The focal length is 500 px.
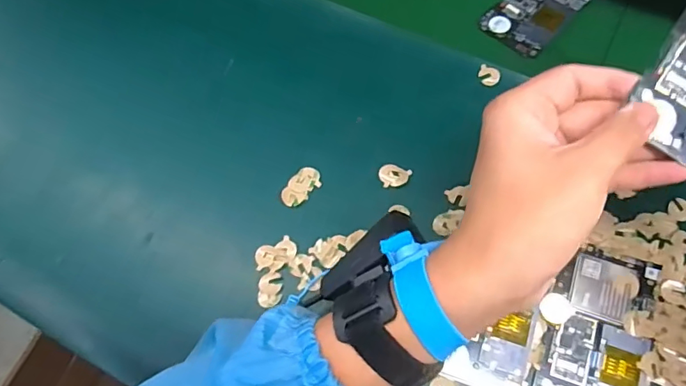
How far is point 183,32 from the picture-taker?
19.20 inches

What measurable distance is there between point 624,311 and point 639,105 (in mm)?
157

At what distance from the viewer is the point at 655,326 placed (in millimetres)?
322

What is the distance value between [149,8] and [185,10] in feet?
0.126

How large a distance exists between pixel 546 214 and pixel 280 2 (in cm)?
35.7

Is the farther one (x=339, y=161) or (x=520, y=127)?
(x=339, y=161)

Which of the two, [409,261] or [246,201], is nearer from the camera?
[409,261]

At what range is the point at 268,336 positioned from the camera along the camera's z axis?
0.923 feet

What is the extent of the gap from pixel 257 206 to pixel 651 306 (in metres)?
0.302

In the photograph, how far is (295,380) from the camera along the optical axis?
264 millimetres

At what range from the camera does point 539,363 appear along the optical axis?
32.7cm

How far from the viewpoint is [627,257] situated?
34.5 centimetres

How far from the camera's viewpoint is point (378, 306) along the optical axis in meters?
0.258

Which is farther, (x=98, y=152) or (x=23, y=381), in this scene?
(x=23, y=381)

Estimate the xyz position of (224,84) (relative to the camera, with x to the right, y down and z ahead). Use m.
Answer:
(-0.107, -0.099, 0.462)

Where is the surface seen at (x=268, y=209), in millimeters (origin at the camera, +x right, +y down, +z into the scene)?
(-59, 13, 406)

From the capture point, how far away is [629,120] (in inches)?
9.60

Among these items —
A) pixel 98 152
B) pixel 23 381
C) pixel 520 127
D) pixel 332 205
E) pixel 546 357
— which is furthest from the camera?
pixel 23 381

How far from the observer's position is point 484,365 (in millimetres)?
330

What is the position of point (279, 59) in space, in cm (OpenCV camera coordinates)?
(-5.7, -12.2, 45.9)

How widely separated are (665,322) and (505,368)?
11.6 centimetres

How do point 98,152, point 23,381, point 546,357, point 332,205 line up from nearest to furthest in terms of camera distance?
1. point 546,357
2. point 332,205
3. point 98,152
4. point 23,381

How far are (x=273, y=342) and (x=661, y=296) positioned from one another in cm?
26.8
